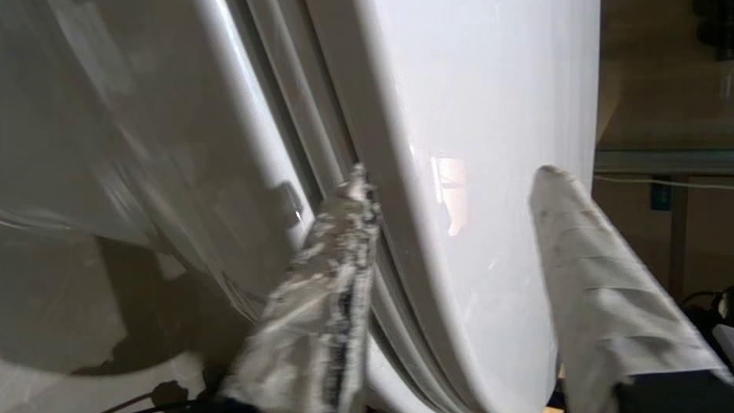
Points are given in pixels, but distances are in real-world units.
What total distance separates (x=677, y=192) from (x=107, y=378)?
56.16 inches

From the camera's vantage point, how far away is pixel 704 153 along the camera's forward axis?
1.321 meters

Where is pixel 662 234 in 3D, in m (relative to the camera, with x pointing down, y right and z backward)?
(0.085, 0.880, -1.428)

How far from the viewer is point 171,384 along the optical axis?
2.194ft

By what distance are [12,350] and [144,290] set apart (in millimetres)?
145

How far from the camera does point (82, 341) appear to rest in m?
0.572

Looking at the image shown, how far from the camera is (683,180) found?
4.411 feet

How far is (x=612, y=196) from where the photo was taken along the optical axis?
1.483 metres

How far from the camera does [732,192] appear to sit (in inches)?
50.47

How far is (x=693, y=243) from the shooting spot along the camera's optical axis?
4.540 feet

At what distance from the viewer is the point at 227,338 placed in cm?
73.5

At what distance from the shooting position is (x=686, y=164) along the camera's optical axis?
1329 mm

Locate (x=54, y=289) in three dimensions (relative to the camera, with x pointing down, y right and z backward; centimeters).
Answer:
(8.7, -32.3, -55.1)

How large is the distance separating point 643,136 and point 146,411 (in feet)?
4.778

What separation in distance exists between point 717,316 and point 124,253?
30.48 inches

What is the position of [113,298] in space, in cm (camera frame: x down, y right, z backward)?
(10.6, -28.9, -60.3)
